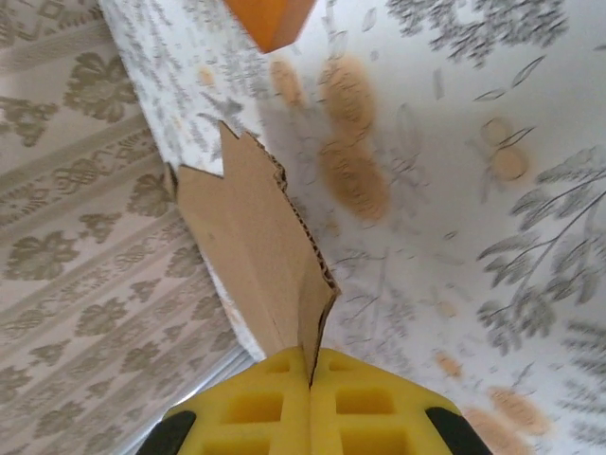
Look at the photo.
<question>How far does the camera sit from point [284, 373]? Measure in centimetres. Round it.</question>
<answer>8 centimetres or so.</answer>
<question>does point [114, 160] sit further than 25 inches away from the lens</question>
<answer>nope</answer>
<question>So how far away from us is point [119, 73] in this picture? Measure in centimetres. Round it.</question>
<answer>It's roughly 35 centimetres from the lens.</answer>
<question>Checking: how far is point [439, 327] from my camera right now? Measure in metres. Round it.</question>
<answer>Somewhere near 0.19 metres.</answer>
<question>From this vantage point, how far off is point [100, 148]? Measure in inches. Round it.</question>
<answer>It's 15 inches away.</answer>
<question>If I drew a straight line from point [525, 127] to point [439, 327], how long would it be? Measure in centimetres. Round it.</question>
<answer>About 12 centimetres apart.</answer>
